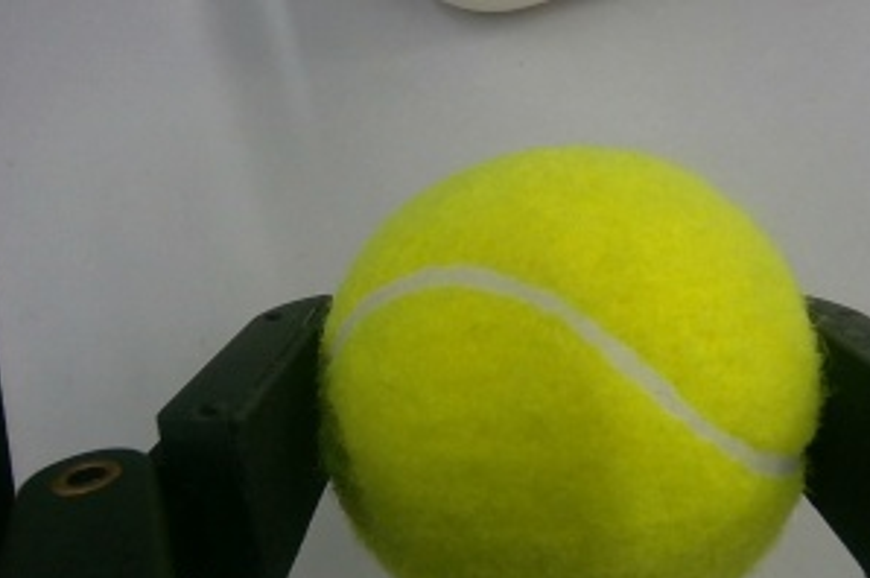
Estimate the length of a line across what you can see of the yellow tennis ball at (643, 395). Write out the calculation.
Actual size: about 6.6 cm
Edges: (325, 395), (818, 395)
Size in the image = 818 - 325 = 493 px
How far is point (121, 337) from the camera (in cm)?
16.2
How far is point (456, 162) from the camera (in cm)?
17.3
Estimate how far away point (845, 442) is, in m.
0.085
